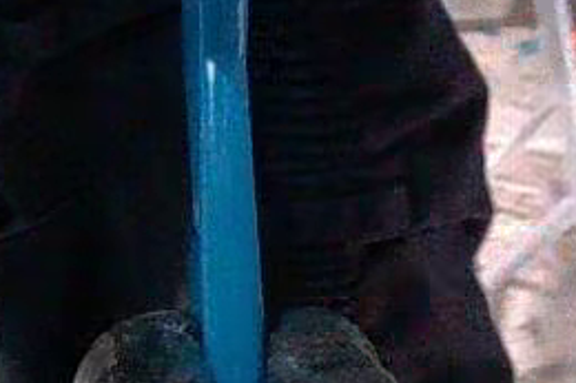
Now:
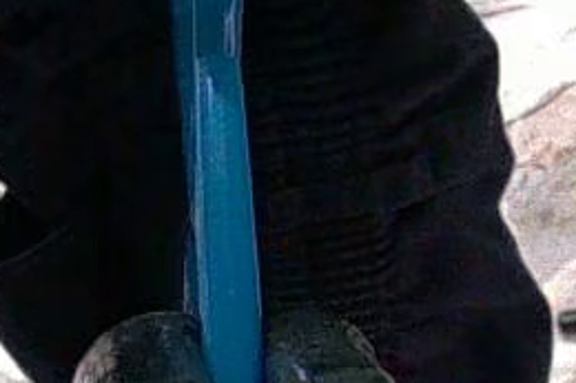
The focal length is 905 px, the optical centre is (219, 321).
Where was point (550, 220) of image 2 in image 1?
hidden
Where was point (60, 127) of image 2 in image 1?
moved
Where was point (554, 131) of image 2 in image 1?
hidden
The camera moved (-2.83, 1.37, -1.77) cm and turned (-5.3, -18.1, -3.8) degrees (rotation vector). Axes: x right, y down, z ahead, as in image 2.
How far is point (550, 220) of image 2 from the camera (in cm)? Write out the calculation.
In image 1: hidden, so can't triangulate
Depth by eye ≈ 120.9 cm
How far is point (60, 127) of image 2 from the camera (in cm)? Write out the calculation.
In image 1: it moved, so can't triangulate
Depth by eye ≈ 15.0 cm
